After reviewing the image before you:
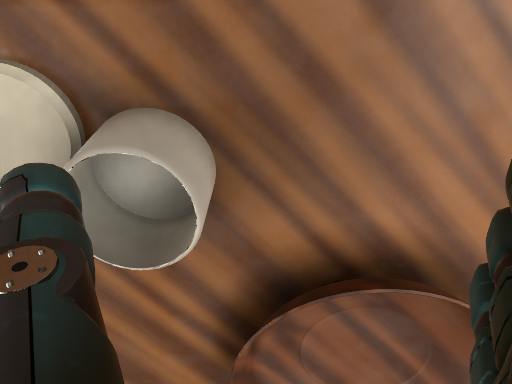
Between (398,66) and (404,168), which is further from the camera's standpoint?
(404,168)

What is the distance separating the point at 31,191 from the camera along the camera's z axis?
154 millimetres

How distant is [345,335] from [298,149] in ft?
0.661

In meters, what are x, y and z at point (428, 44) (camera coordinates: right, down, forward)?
(0.114, -0.098, 0.292)

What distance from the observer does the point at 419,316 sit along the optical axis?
404 millimetres

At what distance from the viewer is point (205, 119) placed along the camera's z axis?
32.7cm

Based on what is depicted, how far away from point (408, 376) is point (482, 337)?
336mm

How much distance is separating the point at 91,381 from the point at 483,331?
134mm

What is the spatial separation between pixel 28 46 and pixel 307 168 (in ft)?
0.716

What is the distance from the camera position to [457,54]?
0.294 metres

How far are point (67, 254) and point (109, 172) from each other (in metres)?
0.243

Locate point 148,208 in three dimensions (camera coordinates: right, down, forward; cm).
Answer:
(-9.0, 1.4, 36.8)

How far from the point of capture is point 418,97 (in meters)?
0.310

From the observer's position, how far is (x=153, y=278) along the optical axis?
0.411m

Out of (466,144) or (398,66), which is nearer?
(398,66)

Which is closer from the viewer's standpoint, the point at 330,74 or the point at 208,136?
the point at 330,74

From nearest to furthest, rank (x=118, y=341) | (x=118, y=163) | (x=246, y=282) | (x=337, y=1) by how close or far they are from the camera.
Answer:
(x=337, y=1) < (x=118, y=163) < (x=246, y=282) < (x=118, y=341)

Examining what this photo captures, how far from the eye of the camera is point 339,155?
336 mm

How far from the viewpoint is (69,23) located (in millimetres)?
297

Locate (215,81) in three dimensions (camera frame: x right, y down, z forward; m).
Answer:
(-0.029, -0.078, 0.312)

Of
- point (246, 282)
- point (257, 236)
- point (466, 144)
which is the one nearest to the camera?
point (466, 144)

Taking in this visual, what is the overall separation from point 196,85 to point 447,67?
173mm

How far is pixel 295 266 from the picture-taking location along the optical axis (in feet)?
1.294
